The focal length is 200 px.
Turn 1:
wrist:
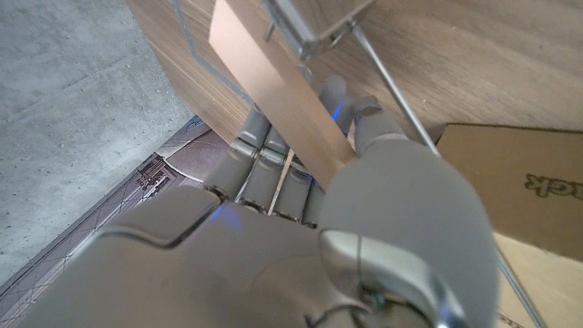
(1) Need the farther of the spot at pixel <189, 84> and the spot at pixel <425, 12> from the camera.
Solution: the spot at pixel <189, 84>
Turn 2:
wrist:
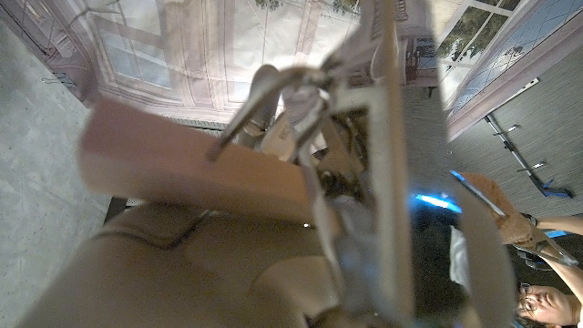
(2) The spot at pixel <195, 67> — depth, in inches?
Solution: 22 inches
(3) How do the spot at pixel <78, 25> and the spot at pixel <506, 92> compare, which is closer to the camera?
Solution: the spot at pixel <78, 25>
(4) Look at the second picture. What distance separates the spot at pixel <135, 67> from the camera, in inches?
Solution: 23 inches
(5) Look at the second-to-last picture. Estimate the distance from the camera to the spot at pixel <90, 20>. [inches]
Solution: 15 inches
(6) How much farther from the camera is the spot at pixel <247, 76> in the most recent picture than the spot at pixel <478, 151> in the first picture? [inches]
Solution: 19 inches
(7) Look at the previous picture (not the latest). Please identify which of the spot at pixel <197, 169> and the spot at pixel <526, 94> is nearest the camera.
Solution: the spot at pixel <526, 94>
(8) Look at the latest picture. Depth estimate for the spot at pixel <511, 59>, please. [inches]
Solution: 27 inches
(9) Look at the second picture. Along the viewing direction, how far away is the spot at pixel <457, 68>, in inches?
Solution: 24 inches
